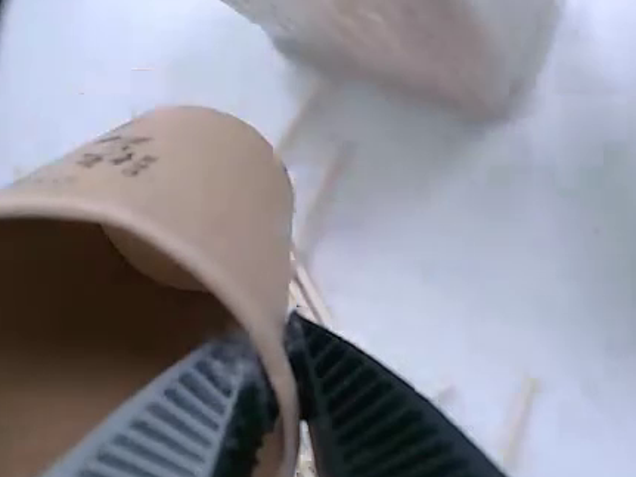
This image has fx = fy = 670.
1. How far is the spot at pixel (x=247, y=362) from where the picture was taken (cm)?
11.7 cm
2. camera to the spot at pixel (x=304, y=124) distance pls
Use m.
0.329 m
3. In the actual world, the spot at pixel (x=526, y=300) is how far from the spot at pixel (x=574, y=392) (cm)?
4.2 cm
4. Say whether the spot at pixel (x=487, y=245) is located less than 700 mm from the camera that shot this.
yes
